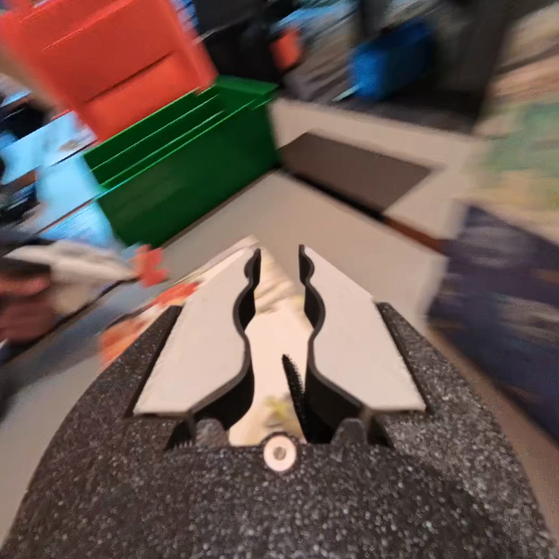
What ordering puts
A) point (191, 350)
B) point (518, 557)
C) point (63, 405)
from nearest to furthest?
point (518, 557) → point (191, 350) → point (63, 405)

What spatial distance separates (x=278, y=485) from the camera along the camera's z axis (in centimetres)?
4.8

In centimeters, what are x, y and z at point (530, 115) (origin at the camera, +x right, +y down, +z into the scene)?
(10.3, -6.7, 11.0)

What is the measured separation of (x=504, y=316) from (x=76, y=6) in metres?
0.688

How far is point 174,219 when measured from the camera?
401mm

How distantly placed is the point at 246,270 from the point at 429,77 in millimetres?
2396

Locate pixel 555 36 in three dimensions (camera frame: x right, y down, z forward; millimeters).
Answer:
(98, -86, 96)

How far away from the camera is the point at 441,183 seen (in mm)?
311

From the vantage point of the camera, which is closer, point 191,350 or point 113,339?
point 191,350

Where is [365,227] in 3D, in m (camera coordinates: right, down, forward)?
(0.097, -0.059, 0.307)

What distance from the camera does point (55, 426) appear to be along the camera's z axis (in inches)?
10.87

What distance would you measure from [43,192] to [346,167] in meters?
0.795

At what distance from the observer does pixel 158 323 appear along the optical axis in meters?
0.087

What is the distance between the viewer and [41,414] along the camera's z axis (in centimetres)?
29.2

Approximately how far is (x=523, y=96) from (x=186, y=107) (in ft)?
1.748

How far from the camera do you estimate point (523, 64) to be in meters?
0.106

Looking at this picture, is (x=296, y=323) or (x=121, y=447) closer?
(x=121, y=447)

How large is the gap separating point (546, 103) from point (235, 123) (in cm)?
33.9

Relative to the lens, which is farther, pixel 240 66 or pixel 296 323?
pixel 240 66

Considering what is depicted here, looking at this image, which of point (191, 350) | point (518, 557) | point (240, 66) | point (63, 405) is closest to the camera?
point (518, 557)

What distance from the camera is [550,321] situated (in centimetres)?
13.3

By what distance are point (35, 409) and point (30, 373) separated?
0.058 m

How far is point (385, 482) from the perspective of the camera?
48 millimetres
